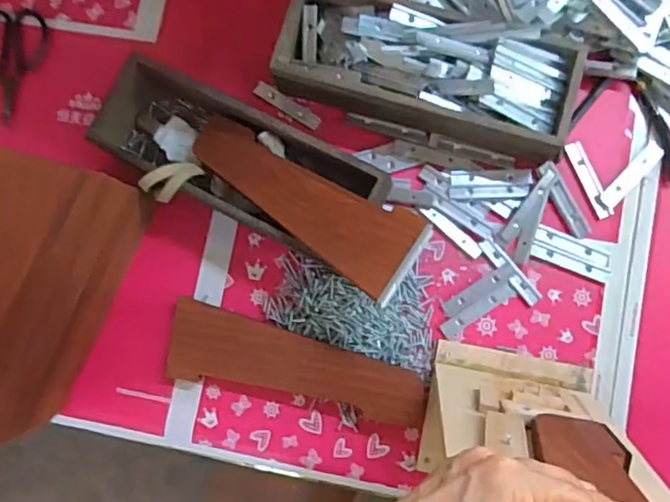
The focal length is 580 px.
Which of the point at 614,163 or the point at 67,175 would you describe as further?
the point at 614,163

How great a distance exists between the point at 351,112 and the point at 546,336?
0.295m

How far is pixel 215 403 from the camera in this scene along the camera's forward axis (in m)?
0.568

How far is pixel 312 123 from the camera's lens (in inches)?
23.56

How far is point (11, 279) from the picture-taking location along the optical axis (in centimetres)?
44.3

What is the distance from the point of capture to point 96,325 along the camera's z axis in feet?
1.875

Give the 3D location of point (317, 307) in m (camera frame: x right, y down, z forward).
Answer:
(-0.017, 0.055, 0.562)

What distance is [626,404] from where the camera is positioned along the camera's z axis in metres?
0.541

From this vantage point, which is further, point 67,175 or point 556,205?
point 556,205

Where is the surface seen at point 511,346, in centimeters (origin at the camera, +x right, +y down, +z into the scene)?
(17.0, 9.2, 55.6)

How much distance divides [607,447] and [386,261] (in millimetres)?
206

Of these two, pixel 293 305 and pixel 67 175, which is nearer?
pixel 67 175

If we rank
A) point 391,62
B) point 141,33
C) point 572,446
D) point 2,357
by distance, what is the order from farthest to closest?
1. point 141,33
2. point 391,62
3. point 2,357
4. point 572,446

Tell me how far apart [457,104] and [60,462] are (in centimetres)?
117.7

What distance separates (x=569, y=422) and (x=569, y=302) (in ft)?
0.582

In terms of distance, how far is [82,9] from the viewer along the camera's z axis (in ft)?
2.103

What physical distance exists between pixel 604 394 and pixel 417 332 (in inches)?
7.22

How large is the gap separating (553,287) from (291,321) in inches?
10.17

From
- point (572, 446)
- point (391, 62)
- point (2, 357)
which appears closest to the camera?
point (572, 446)

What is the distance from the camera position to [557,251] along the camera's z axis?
562 millimetres

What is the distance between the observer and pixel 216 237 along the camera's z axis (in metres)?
0.592

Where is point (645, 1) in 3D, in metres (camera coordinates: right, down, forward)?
(0.286, -0.230, 0.531)

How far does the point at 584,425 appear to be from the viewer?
0.406m
